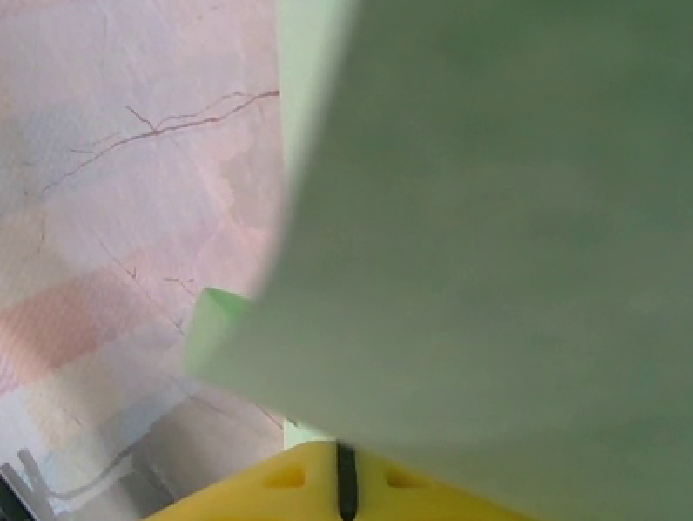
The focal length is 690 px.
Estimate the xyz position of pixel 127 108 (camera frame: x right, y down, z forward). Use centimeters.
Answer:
(-3.4, -2.3, 10.4)

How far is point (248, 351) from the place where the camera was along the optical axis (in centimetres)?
10.4

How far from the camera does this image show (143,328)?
0.139 m

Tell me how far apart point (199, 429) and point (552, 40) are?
0.113 metres

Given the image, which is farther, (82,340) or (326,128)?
(82,340)

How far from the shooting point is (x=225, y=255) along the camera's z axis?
3.98 inches

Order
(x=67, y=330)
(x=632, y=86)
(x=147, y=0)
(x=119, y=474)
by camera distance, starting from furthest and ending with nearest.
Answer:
(x=119, y=474), (x=67, y=330), (x=147, y=0), (x=632, y=86)

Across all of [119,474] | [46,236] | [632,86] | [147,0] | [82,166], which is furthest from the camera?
[119,474]

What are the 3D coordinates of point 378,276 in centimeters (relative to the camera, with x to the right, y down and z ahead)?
(0.3, 0.2, 7.2)

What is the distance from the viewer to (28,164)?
15.1cm

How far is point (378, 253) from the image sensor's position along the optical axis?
0.231ft

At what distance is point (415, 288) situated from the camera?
6.9cm

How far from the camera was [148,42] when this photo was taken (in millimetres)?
92

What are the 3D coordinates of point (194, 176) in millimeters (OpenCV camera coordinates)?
(-22, -12, 98)

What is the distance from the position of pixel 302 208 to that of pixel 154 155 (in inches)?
1.47

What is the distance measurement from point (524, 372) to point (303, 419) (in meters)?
0.041

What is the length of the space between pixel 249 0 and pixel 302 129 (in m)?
0.015

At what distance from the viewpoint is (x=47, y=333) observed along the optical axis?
0.202m

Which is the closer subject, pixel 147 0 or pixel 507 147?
pixel 507 147

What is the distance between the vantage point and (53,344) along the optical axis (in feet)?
0.663

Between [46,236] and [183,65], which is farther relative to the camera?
[46,236]

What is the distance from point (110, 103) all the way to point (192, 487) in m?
0.092

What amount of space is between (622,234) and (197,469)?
4.85 inches
